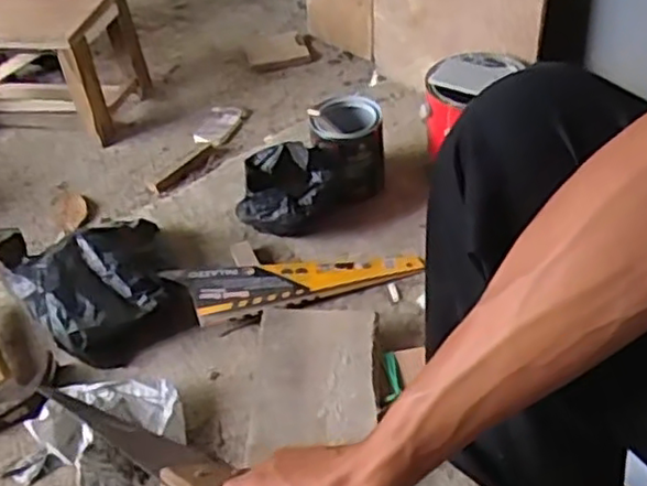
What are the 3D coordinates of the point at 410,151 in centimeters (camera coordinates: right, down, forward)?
(14.7, -14.9, 120.3)

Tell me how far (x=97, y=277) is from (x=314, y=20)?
828 mm

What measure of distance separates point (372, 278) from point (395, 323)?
0.250 feet

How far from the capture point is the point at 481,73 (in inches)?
42.13

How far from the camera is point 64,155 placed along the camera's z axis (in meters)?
1.34

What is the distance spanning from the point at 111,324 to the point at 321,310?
260 mm

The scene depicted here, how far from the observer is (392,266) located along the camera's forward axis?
100.6 cm

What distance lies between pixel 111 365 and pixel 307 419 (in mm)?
280

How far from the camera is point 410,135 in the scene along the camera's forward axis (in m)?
1.23

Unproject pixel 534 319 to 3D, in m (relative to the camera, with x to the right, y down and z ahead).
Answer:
(0.106, 0.038, 0.358)

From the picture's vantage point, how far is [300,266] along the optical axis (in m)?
1.01

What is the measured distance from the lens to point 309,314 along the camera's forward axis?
3.025 ft

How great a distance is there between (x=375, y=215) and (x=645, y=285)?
0.76 m

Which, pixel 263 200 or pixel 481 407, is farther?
pixel 263 200

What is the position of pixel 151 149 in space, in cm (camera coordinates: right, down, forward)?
(-30.1, -16.4, 132.9)

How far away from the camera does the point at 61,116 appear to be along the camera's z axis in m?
1.41

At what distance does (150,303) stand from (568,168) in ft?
2.20

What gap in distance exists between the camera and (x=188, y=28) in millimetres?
1687

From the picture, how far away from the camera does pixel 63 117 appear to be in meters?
1.41
